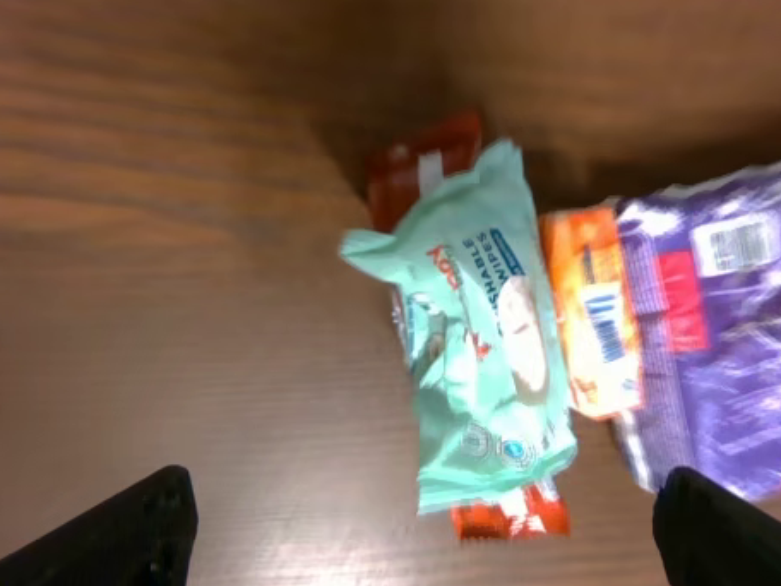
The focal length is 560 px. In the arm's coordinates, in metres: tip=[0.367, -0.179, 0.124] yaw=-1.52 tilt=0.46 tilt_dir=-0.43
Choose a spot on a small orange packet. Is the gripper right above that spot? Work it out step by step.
Small orange packet: at (581, 245)
Spot straight below the gripper: (346, 364)
Gap right in the picture ~ 0.075 m
Gap up in the picture ~ 0.048 m
Picture right, in the arm's axes = (cos(yaw), sin(yaw)) = (cos(-1.52), sin(-1.52)) = (0.051, -0.999)
Picture up, in the arm's axes = (-sin(yaw), cos(yaw)) = (0.999, 0.051)
Move = gap right * picture right + gap up * picture up = 0.075 * (0.051, -0.999) + 0.048 * (0.999, 0.051) = (0.052, -0.072) m
Goal = tip + move = (0.367, -0.179) + (0.052, -0.072) = (0.419, -0.251) m
Length of the move = sqrt(0.052**2 + (-0.072)**2) = 0.089 m
Lined up (within 0.02 m)? 0.089 >= 0.02, so no
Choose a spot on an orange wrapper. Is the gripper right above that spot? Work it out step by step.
Orange wrapper: at (437, 155)
Spot straight below the gripper: (346, 364)
Gap right in the picture ~ 0.028 m
Gap up in the picture ~ 0.080 m
Picture right, in the arm's axes = (cos(yaw), sin(yaw)) = (cos(-1.52), sin(-1.52)) = (0.051, -0.999)
Picture up, in the arm's axes = (-sin(yaw), cos(yaw)) = (0.999, 0.051)
Move = gap right * picture right + gap up * picture up = 0.028 * (0.051, -0.999) + 0.080 * (0.999, 0.051) = (0.081, -0.024) m
Goal = tip + move = (0.367, -0.179) + (0.081, -0.024) = (0.448, -0.203) m
Length of the move = sqrt(0.081**2 + (-0.024)**2) = 0.084 m
Lined up (within 0.02 m)? 0.084 >= 0.02, so no
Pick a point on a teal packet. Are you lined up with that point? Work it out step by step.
Teal packet: at (459, 254)
Spot straight below the gripper: (346, 364)
Gap right in the picture ~ 0.028 m
Gap up in the picture ~ 0.044 m
Picture right, in the arm's axes = (cos(yaw), sin(yaw)) = (cos(-1.52), sin(-1.52)) = (0.051, -0.999)
Picture up, in the arm's axes = (-sin(yaw), cos(yaw)) = (0.999, 0.051)
Move = gap right * picture right + gap up * picture up = 0.028 * (0.051, -0.999) + 0.044 * (0.999, 0.051) = (0.045, -0.026) m
Goal = tip + move = (0.367, -0.179) + (0.045, -0.026) = (0.412, -0.205) m
Length of the move = sqrt(0.045**2 + (-0.026)**2) = 0.052 m
Lined up (within 0.02 m)? 0.052 >= 0.02, so no
